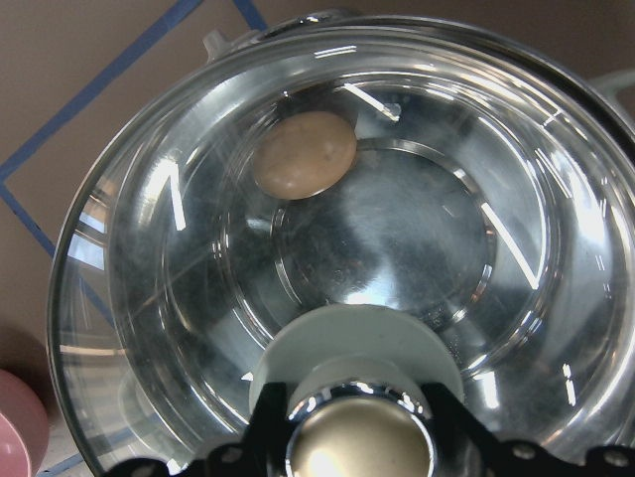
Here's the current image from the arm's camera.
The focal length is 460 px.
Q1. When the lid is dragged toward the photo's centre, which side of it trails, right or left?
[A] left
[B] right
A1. B

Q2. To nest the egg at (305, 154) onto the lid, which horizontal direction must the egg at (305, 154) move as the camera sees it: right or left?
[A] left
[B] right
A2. B

